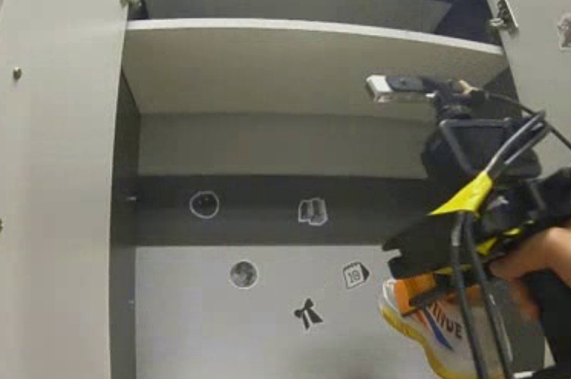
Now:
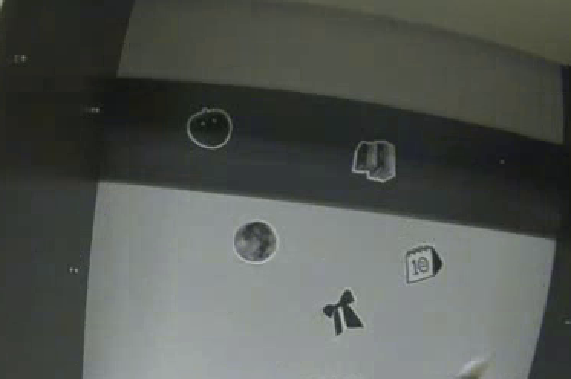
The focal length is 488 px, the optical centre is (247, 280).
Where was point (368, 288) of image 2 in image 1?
[321, 295]
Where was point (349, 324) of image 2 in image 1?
[313, 321]
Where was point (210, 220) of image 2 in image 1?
[212, 264]
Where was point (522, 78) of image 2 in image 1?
[397, 139]
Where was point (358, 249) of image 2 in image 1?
[311, 271]
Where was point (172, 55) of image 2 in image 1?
[173, 160]
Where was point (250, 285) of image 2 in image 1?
[243, 302]
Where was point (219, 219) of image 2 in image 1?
[218, 263]
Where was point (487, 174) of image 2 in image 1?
[385, 210]
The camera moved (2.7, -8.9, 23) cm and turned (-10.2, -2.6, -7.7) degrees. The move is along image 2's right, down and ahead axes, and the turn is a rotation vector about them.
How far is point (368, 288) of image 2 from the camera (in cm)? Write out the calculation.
Same point in image 1: (321, 295)
Lens distortion: small
Corrected for the turn = (321, 295) rotated by (10.2, 2.6, 7.7) degrees = (348, 219)
Shift in y = 219 - 288 = -69 px
Pixels from centre = 219 - 280 = -61 px
Depth = (focal length * move down - pixels from centre * move ahead) / shift = (488 * (-8.9) - (-61) * 23) / (-69) = (-4343.2 - (-1403)) / (-69) = -2940.2 / (-69) = 42.6 cm
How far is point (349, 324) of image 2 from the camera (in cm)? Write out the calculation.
Same point in image 1: (313, 321)
Lens distortion: too large to triangulate
Depth by eye ~ 42.5 cm
